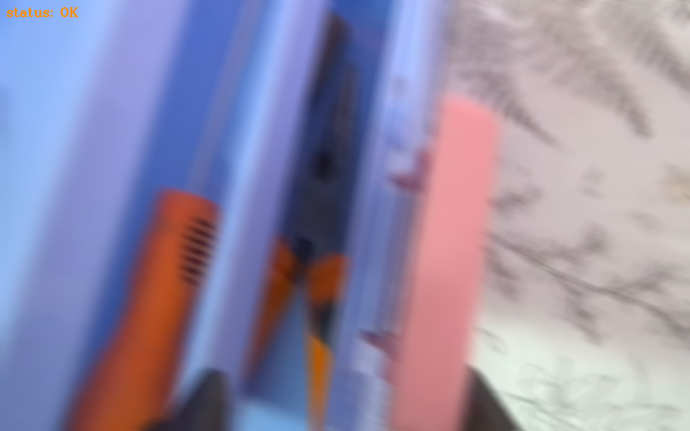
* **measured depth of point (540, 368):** 17.5 centimetres
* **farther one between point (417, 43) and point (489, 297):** point (489, 297)
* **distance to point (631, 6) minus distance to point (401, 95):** 5.4 centimetres
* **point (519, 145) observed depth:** 18.6 centimetres
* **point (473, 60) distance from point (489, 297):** 8.5 centimetres
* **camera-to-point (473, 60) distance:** 19.5 centimetres
